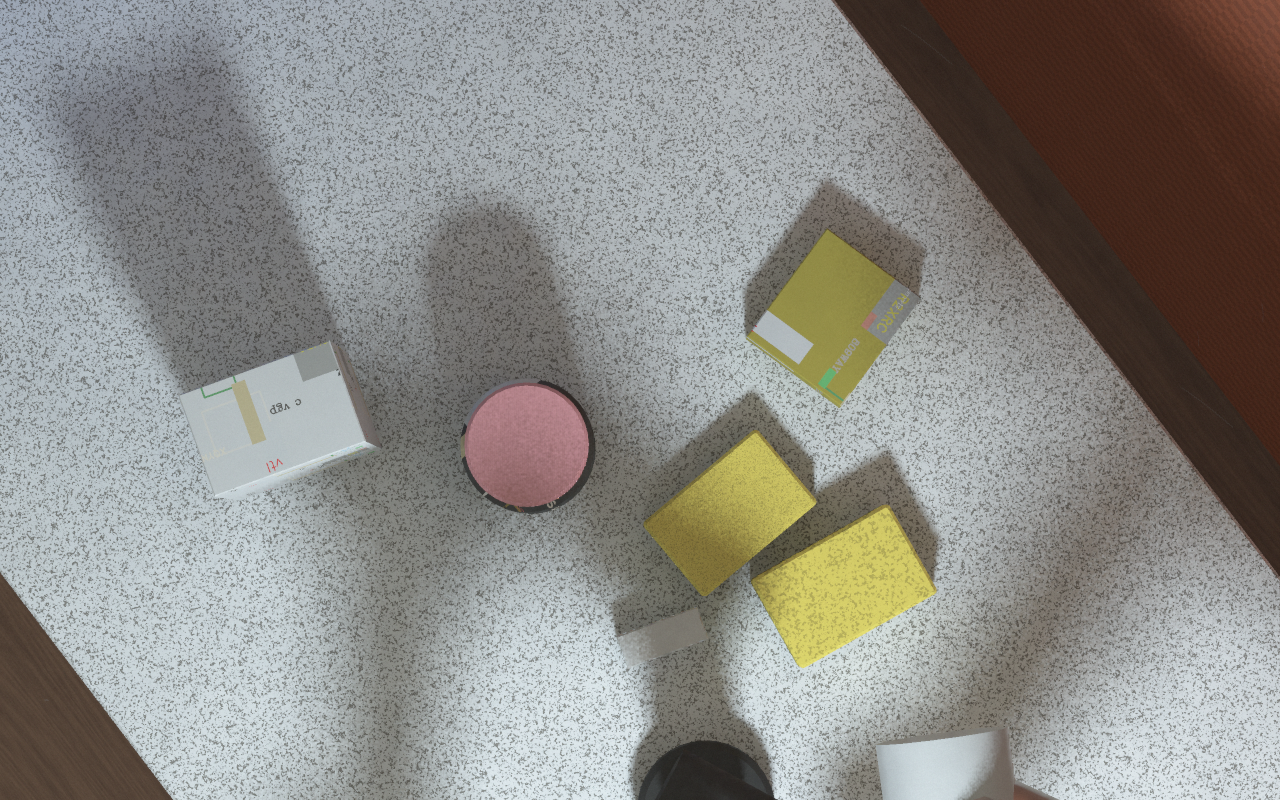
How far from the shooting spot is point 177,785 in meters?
2.680

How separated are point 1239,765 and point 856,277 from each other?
393mm

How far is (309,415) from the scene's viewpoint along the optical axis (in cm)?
253.0

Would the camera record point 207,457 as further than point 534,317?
No

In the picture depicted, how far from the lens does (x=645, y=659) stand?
2.657 metres

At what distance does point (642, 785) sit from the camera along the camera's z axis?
8.691 feet

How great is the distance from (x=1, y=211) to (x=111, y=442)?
16.3 centimetres

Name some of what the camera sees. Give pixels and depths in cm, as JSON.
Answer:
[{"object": "sponge", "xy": [729, 513], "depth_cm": 265.8}, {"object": "jar", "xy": [528, 446], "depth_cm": 258.0}]

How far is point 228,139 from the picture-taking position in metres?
2.696

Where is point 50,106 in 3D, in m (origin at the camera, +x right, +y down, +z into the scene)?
(-0.375, -0.187, 2.697)

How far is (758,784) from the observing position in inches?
104.14

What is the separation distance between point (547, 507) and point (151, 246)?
12.46 inches

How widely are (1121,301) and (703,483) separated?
0.973 meters

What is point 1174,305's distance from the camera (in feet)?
11.354

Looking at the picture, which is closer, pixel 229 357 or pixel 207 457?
pixel 207 457

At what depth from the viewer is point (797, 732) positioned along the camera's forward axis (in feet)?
8.797

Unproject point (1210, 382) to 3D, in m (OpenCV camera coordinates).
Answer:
(0.478, -0.015, 3.549)
